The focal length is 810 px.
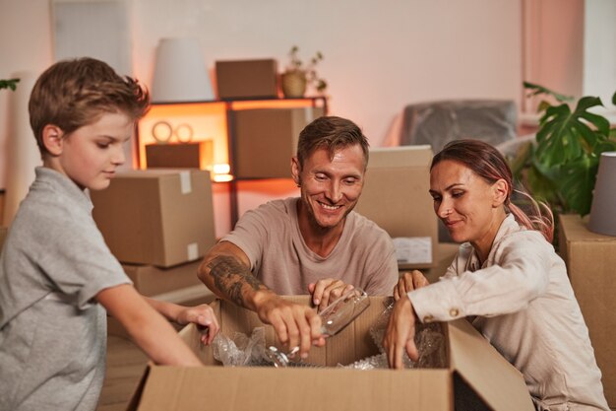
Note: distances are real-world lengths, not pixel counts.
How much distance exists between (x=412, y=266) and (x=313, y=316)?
5.31 feet

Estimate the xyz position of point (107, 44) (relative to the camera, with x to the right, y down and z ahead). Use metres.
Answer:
(-1.27, -1.02, 5.11)

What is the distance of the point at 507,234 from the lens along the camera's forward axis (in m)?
1.55

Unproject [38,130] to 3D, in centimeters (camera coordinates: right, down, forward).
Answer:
(-41, -11, 122)

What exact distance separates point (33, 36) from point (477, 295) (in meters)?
4.56

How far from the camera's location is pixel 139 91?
130cm

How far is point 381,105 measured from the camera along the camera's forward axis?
5168mm

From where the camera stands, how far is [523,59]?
5.01 meters

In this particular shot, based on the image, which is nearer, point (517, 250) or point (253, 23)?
point (517, 250)

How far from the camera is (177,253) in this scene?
11.7 feet

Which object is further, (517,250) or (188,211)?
(188,211)

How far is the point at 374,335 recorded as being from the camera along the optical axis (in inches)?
58.3

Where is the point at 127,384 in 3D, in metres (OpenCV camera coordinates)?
(-0.66, 0.66, 2.96)

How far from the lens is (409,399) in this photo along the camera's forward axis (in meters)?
0.97

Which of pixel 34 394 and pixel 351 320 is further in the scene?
pixel 351 320

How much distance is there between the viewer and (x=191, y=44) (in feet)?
16.1

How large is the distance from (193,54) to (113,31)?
600 millimetres

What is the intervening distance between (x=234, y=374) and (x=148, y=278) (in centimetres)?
258

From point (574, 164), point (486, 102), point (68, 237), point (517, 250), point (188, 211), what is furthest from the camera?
point (486, 102)

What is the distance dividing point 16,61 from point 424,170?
3.40m

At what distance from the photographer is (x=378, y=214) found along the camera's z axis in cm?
280

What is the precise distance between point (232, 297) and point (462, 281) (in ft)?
1.58

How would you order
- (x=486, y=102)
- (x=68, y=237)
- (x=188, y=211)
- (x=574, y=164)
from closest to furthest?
(x=68, y=237) < (x=574, y=164) < (x=188, y=211) < (x=486, y=102)
